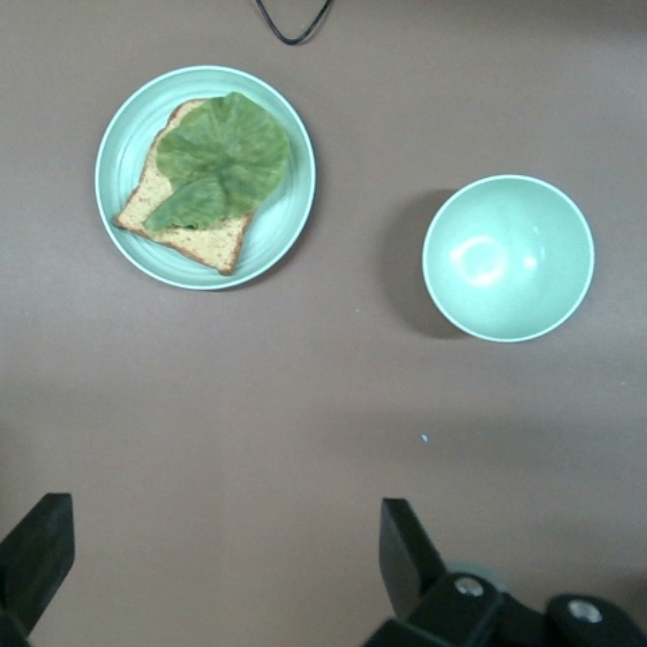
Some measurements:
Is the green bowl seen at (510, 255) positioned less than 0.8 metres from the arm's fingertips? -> Yes.
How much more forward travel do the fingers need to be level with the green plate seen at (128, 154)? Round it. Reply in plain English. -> The forward offset of the green plate seen at (128, 154) from the gripper's fingertips along the tool axis is 34 centimetres.
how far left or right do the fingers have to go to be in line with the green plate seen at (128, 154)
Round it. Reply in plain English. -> The lateral offset of the green plate seen at (128, 154) from the gripper fingertips is 11 centimetres to the left.
